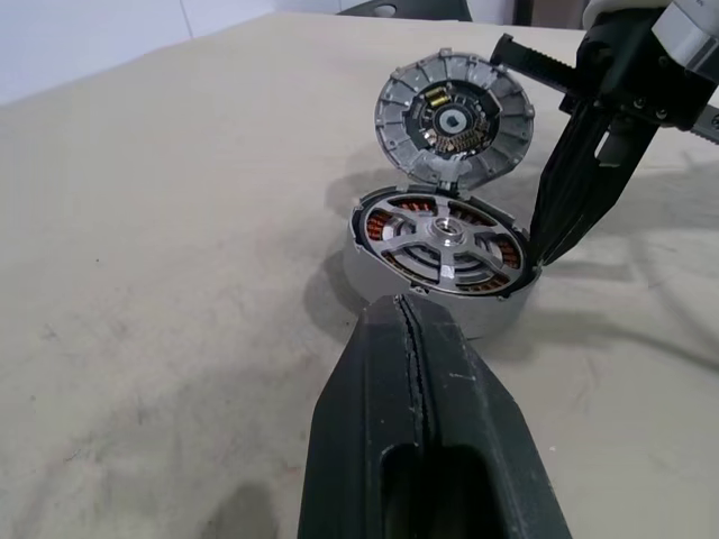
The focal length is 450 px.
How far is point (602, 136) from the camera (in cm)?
19.1
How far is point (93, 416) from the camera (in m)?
0.18
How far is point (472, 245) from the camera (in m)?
0.21
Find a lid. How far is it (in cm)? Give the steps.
Location: (453, 117)
Endpoints: (385, 152), (521, 88)
Size in pixels = √((521 − 385)² + (152 − 88)²) = 150 px
Real size ≈ 7.6 cm
Depth = focal length × real size ÷ size in pixels = 450 × 7.6 ÷ 150 = 22.8 cm
